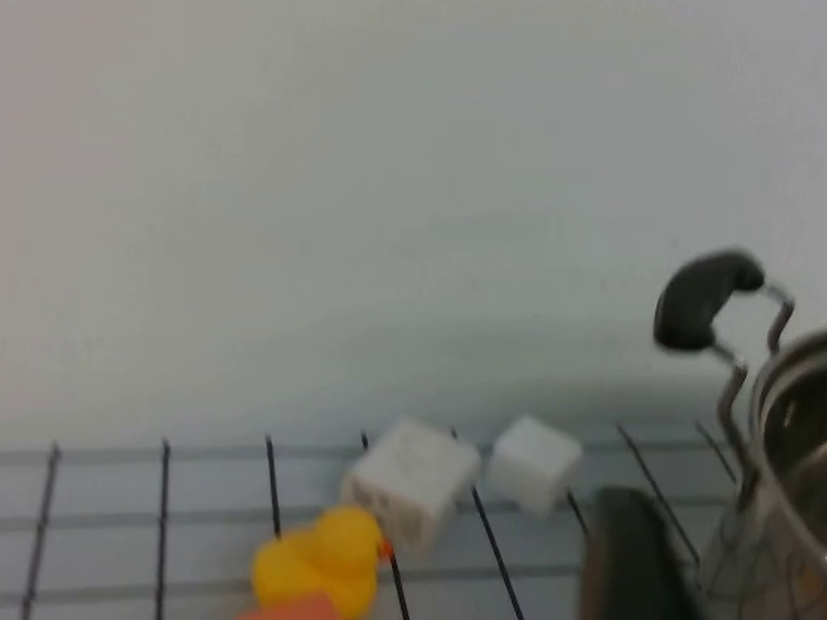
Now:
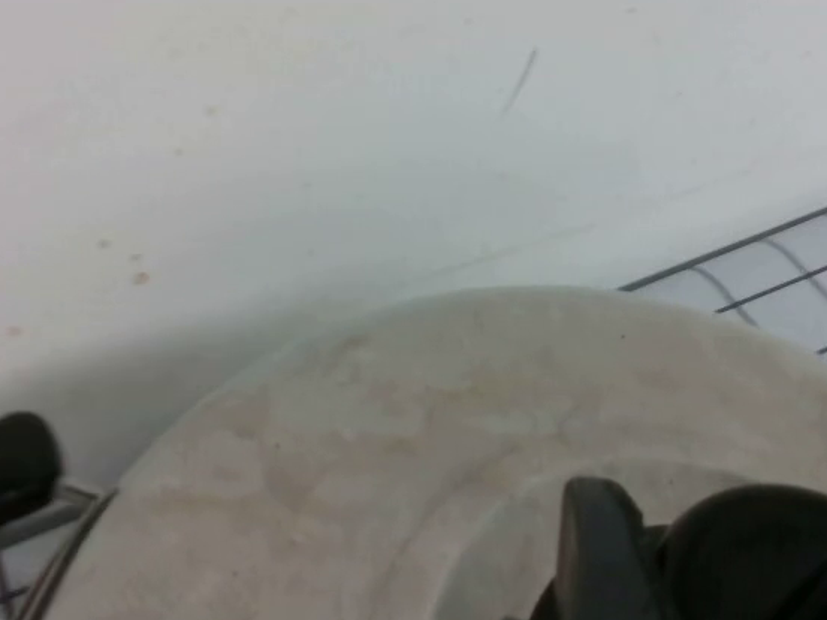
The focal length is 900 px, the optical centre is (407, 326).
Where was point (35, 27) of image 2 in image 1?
[705, 110]
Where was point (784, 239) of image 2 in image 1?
out of view
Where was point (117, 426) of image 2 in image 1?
[607, 396]
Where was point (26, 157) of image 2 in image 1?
[661, 185]
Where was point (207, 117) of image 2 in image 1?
[758, 188]
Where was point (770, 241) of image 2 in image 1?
out of view
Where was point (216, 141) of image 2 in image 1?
[755, 205]
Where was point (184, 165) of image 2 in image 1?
[732, 215]
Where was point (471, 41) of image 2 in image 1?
out of view
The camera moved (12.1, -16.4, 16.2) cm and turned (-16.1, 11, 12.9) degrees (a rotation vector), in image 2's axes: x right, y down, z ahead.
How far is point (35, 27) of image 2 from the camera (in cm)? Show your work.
Match in image 1: (705, 110)
Lens distortion: small
Without the rotation = (705, 110) rotated by (16.1, -11, -12.9) degrees = (458, -218)
Parallax in x = 458 − 35 = 423 px
Pixels from centre = 458 − 407 = 51 px
Depth = (focal length × move right − pixels from centre × move ahead) ÷ parallax = (900 × 12.1 − 51 × 16.2) ÷ 423 = (10890 − 826.2) ÷ 423 = 10063.8 ÷ 423 = 23.8 cm
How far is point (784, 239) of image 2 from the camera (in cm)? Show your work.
Match in image 1: out of view, so can't triangulate
Estimated depth ≈ 57.5 cm
